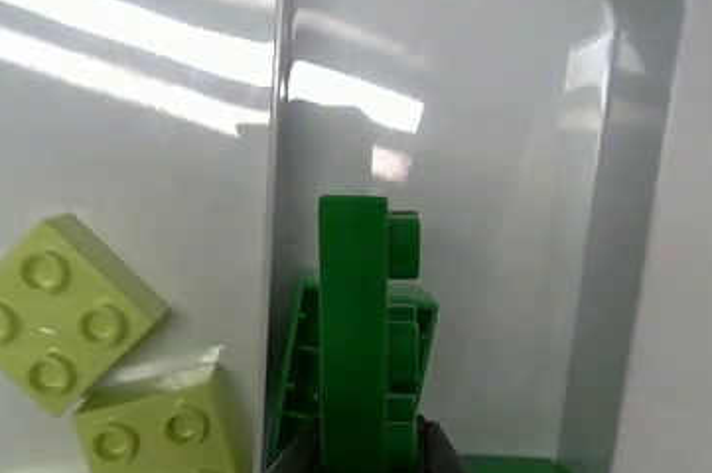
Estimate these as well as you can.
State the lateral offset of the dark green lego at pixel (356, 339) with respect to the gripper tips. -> left 2 millimeters
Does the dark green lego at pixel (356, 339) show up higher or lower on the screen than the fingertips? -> higher
